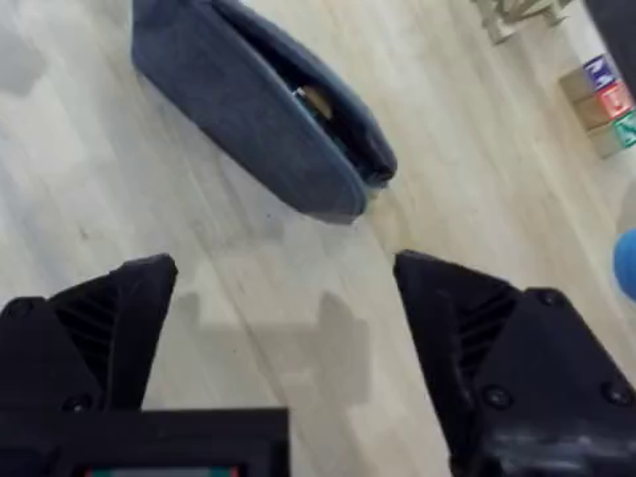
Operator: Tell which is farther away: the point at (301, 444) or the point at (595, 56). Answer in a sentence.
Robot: As for the point at (301, 444) and the point at (595, 56), the farther away is the point at (595, 56).
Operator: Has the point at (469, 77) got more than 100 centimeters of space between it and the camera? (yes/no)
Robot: No
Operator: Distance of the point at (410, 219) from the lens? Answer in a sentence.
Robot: Relative to the camera, the point at (410, 219) sits at a depth of 43.5 centimeters.
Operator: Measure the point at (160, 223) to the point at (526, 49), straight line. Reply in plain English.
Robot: Straight-line distance, the point at (160, 223) to the point at (526, 49): 38.5 centimeters.
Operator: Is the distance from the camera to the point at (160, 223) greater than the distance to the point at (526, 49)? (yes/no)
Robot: No
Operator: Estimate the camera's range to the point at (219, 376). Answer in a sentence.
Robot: The estimated depth of the point at (219, 376) from the camera is 37.7 centimeters.
